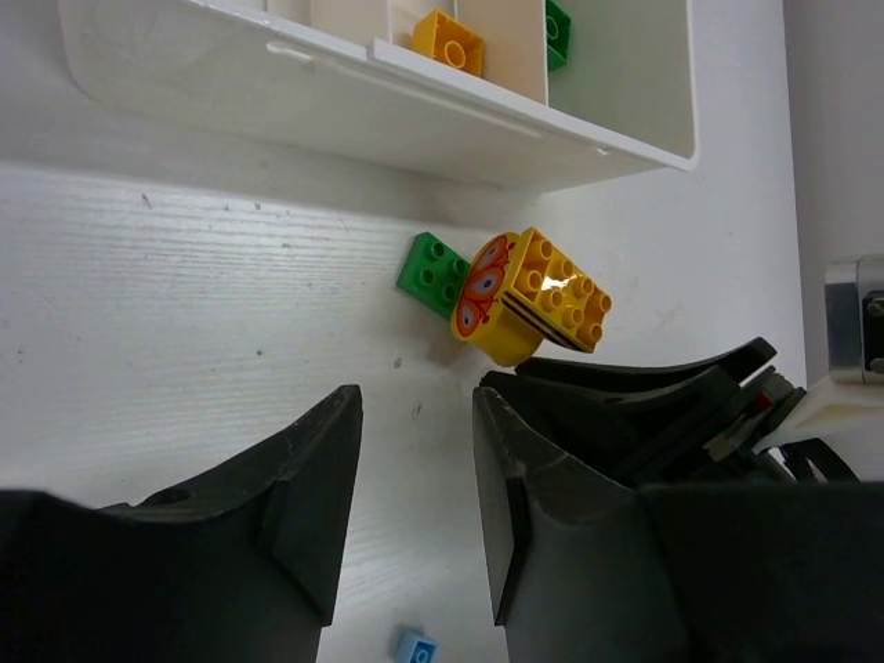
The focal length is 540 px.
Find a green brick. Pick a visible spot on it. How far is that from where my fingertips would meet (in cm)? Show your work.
Where the fingertips would meet: at (423, 398), depth ≈ 14.9 cm
Green brick: at (431, 272), depth ≈ 27.3 cm
Forward = object depth − fingertip depth = 27.3 − 14.9 = 12.4 cm
Right of the fingertips ≈ -0.1 cm
Down from the fingertips ≈ -5.0 cm
Total distance = √(forward² + right² + down²) = √(12.4² + (-0.1)² + (-5.0)²) = 13.4 cm
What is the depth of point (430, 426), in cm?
28.2
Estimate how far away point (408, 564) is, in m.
0.270
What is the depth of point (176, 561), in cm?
4.8
